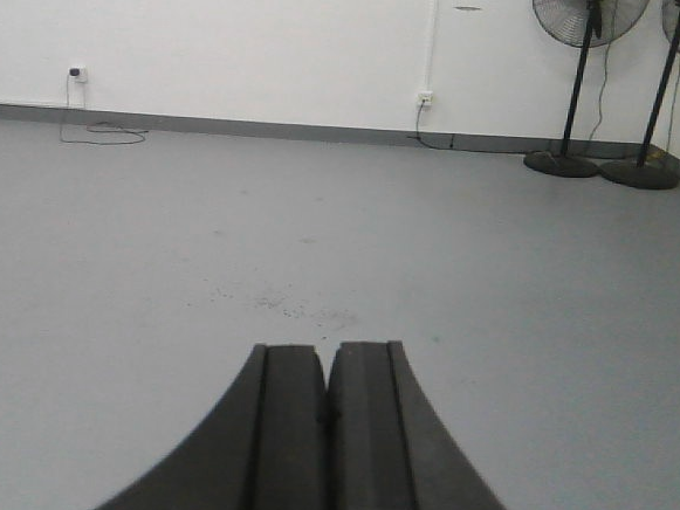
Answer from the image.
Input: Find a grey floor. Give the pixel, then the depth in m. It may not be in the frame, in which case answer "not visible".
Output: 141,238, 2.21 metres
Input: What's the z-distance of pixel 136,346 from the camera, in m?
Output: 1.60 metres.
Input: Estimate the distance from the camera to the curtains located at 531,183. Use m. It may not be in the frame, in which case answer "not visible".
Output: not visible
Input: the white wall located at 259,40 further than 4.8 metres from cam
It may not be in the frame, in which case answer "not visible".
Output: No.
